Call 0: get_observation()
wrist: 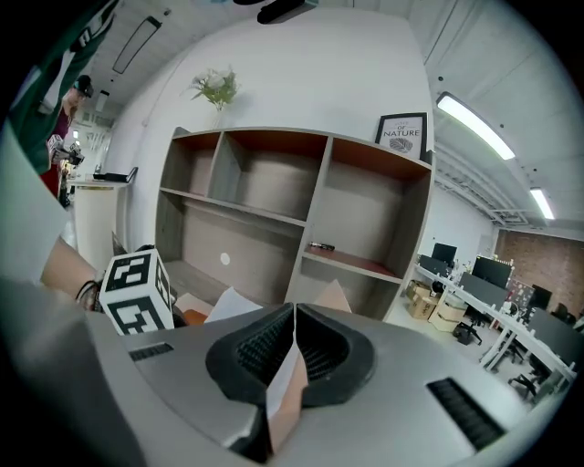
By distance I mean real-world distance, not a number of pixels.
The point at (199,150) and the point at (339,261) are 740 mm apart.
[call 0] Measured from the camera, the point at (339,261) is 312 mm away.
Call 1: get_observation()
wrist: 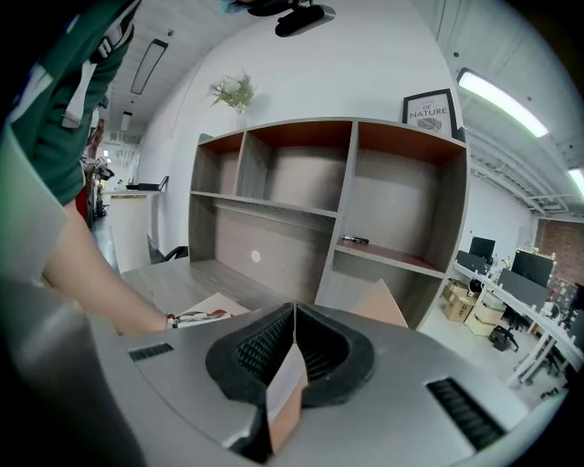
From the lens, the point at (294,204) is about 462 mm away.
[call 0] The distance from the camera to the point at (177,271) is 503 mm.
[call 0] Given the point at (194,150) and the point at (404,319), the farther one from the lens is the point at (404,319).
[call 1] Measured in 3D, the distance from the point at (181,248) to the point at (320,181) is 894 mm.
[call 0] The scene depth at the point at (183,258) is 604 mm.
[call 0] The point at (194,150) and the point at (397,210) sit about 867 mm from each other.
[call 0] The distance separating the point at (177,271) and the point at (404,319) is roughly 2891 mm.
